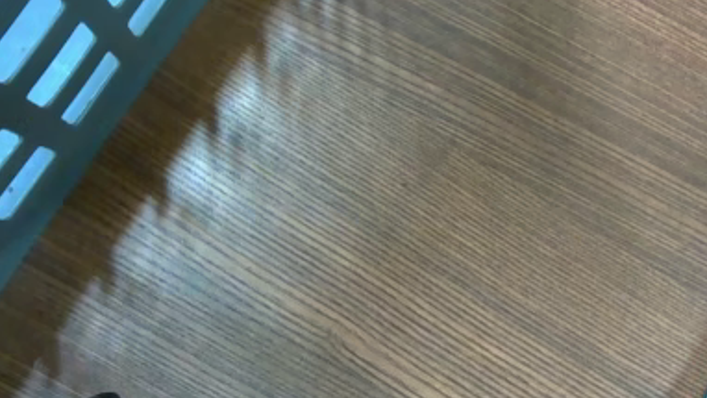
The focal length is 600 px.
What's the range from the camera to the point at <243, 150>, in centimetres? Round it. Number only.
26

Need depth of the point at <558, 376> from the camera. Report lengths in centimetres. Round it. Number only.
23

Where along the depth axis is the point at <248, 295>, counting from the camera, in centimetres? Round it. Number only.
25

